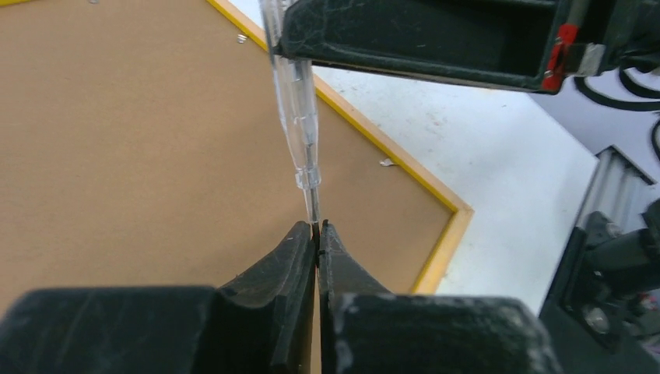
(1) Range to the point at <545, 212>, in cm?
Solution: 42.9 centimeters.
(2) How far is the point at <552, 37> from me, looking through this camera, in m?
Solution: 0.103 meters.
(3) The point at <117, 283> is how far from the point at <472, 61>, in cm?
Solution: 22.7 centimeters.
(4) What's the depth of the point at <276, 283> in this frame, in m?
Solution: 0.081 meters.
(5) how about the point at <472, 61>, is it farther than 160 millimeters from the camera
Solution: No.
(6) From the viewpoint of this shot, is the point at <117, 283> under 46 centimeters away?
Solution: Yes.
